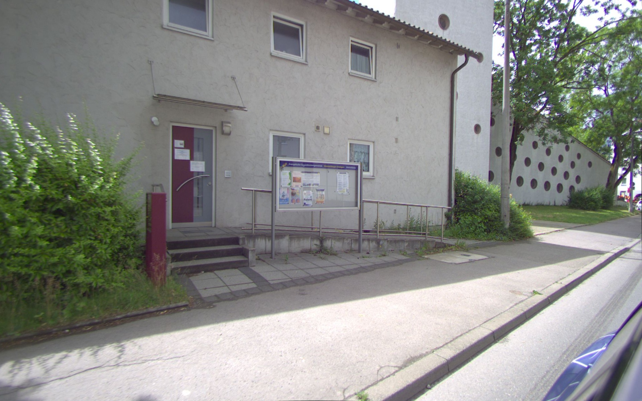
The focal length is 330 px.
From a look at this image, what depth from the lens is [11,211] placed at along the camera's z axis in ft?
10.4

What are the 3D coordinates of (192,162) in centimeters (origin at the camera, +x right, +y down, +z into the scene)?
(-267, -72, 717)

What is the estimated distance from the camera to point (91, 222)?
379 cm

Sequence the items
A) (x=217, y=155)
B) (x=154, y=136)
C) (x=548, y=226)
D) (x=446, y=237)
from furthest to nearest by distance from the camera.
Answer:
(x=548, y=226) → (x=446, y=237) → (x=217, y=155) → (x=154, y=136)

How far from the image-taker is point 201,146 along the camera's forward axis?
287 inches

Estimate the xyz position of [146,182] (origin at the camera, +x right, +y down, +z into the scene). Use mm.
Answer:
(-3376, -264, 6579)

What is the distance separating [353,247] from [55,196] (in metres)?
5.42

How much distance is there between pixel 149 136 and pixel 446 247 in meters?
7.19

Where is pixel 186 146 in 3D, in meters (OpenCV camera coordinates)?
(-2.77, -1.03, 7.07)

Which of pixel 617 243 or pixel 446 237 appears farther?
pixel 617 243

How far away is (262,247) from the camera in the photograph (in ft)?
21.4

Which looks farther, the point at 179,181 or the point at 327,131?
the point at 327,131

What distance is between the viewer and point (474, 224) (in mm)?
10469

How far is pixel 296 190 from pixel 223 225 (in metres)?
2.02

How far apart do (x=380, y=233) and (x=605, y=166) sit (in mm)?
41595

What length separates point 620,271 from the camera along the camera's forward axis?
6.88 m

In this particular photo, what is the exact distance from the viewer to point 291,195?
21.1ft

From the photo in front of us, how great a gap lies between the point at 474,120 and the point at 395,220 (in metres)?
17.0

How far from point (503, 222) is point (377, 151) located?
4815 millimetres

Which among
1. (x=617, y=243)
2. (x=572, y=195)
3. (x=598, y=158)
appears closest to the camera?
(x=617, y=243)

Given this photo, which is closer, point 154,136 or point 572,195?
point 154,136

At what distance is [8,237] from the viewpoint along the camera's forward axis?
3.21 metres

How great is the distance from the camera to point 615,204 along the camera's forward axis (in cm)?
3341
